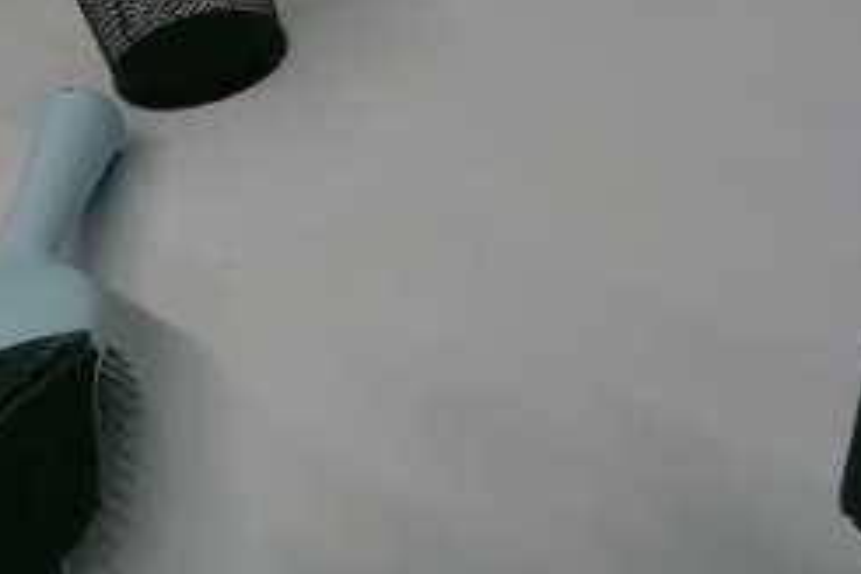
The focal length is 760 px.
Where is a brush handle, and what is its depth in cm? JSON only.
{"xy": [78, 134], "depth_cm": 27.6}
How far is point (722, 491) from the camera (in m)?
0.167
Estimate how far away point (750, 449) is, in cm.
17.2
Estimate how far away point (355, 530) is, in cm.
17.8
